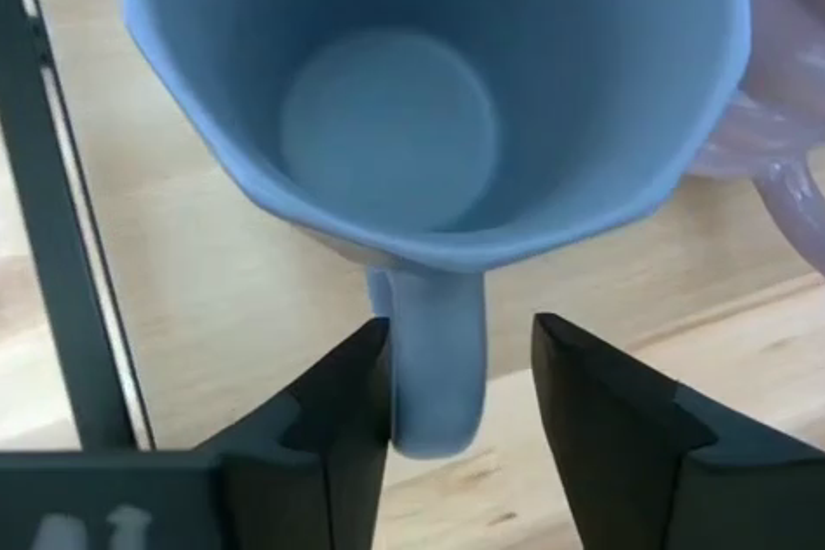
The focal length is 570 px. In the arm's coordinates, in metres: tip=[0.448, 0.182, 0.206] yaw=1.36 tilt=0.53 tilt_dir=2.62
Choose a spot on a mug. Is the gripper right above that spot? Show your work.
Mug: pixel (449, 86)
Spot straight below the gripper: (460, 341)
Offset right in the picture ≈ 0.002 m
Offset up in the picture ≈ 0.059 m
Picture right, in the arm's axes = (cos(yaw), sin(yaw)) = (cos(1.36), sin(1.36)) = (0.209, 0.978)
Picture up, in the arm's axes = (-sin(yaw), cos(yaw)) = (-0.978, 0.209)
Move = offset right × picture right + offset up × picture up = 0.002 × (0.209, 0.978) + 0.059 × (-0.978, 0.209) = (-0.057, 0.014) m
Goal = tip + move = (0.448, 0.182) + (-0.057, 0.014) = (0.391, 0.196) m
Length of the move = √((-0.057)² + 0.014²) = 0.059 m
Lined up (within 0.02 m)? 0.059 ≥ 0.02, so no
